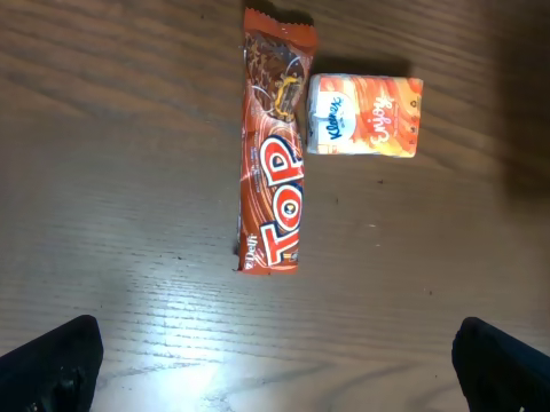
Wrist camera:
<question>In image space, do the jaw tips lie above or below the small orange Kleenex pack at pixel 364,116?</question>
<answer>Below</answer>
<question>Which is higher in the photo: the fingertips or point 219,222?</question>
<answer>Point 219,222</answer>
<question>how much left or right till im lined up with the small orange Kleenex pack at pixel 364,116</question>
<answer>Right by 5.9 centimetres</answer>
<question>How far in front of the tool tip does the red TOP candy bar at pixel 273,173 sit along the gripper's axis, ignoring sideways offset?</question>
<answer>16.3 centimetres</answer>
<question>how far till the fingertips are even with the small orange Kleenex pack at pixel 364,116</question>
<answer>17.5 centimetres</answer>
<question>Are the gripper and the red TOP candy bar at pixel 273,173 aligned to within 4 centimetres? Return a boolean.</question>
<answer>True</answer>
